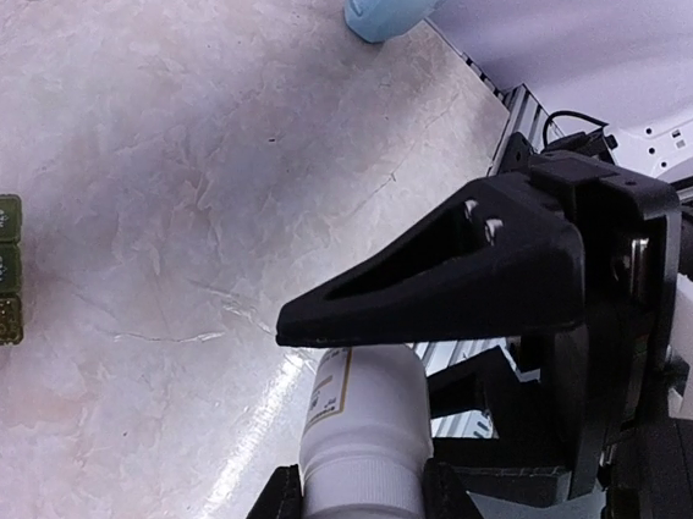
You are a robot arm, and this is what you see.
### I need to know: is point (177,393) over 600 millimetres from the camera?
no

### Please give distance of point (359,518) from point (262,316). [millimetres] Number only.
235

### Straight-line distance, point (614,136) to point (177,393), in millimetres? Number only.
435

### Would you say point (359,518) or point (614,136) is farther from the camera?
point (614,136)

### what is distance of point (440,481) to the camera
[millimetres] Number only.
80

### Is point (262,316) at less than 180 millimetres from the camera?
no

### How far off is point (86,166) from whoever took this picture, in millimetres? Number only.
254

